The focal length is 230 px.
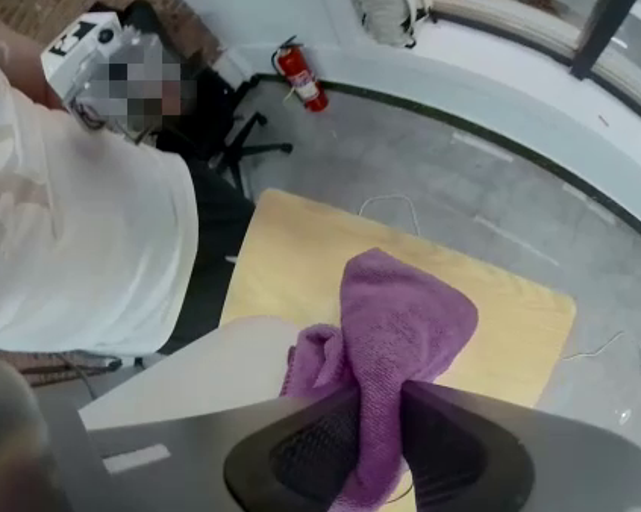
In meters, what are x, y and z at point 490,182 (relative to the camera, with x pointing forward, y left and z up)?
(0.881, -0.794, 0.377)

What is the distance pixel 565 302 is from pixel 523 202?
89.4 centimetres

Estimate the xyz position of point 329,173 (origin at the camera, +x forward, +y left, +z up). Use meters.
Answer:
(1.246, -0.039, 0.456)

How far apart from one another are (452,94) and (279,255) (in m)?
1.040

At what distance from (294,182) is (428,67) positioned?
35.45 inches

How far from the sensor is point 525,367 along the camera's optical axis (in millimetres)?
233

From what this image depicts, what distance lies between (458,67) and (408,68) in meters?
0.244

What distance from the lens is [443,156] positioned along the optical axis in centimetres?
99.3

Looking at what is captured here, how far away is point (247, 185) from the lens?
4.889 ft

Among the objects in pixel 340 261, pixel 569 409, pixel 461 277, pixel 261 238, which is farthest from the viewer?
pixel 569 409

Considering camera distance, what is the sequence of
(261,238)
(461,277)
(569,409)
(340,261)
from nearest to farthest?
(461,277) → (340,261) → (261,238) → (569,409)

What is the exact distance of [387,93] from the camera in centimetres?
106.3

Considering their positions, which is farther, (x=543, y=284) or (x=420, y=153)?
(x=420, y=153)

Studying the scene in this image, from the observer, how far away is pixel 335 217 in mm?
395

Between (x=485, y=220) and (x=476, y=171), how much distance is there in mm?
255

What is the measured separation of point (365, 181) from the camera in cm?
115.2

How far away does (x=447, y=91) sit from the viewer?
0.805 meters

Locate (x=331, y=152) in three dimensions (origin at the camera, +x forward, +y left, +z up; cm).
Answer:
(126.0, -4.2, 58.8)

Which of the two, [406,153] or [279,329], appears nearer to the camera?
[279,329]

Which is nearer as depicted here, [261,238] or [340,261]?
[340,261]

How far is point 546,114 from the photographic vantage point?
1.752 feet

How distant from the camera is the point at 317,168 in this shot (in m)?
1.283

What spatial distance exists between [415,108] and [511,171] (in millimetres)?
603
